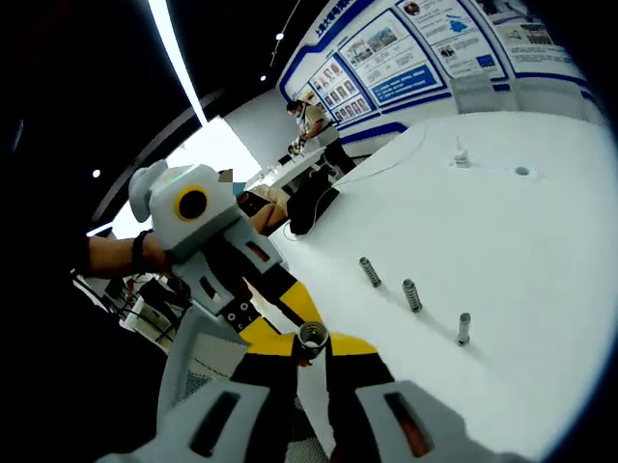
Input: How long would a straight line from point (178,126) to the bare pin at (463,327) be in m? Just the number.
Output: 4.517
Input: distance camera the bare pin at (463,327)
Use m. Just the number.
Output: 0.140
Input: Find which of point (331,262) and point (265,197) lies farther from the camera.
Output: point (265,197)
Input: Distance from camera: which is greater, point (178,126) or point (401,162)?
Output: point (178,126)
